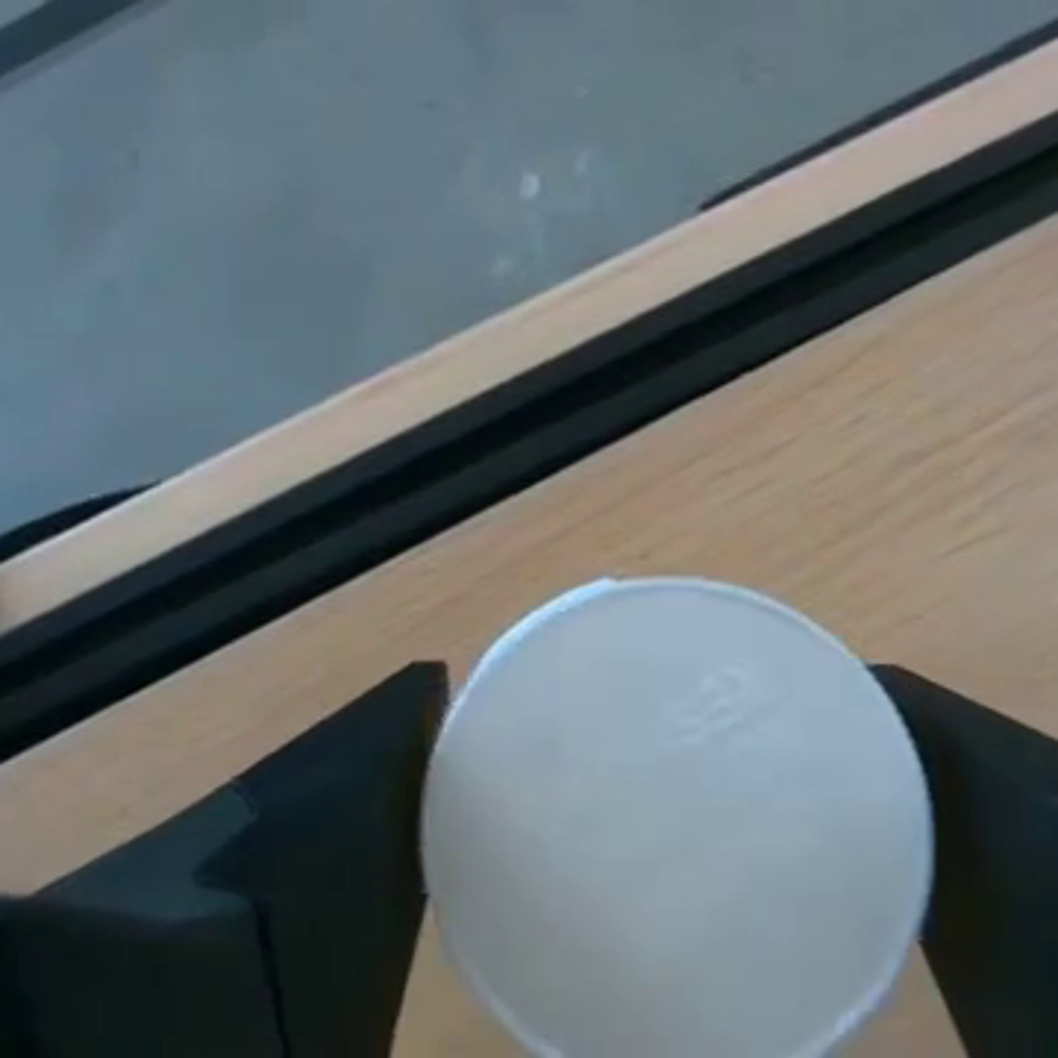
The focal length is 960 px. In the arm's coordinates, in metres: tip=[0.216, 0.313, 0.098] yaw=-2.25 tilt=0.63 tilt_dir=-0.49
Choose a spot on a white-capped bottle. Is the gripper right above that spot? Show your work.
White-capped bottle: pixel (680, 809)
Spot straight below the gripper: (657, 703)
Gap right in the picture ≈ 0.003 m
Gap up in the picture ≈ -0.012 m
Picture right, in the arm's axes = (cos(yaw), sin(yaw)) = (cos(-2.25), sin(-2.25)) = (-0.628, -0.778)
Picture up, in the arm's axes = (-sin(yaw), cos(yaw)) = (0.778, -0.628)
Move = gap right * picture right + gap up * picture up = 0.003 * (-0.628, -0.778) + (-0.012) * (0.778, -0.628) = (-0.011, 0.005) m
New position = tip + move = (0.216, 0.313) + (-0.011, 0.005) = (0.205, 0.318) m
Distance to move = sqrt((-0.011)^2 + 0.005^2) = 0.012 m
Lined up (within 0.02 m)? 0.012 < 0.02, so yes
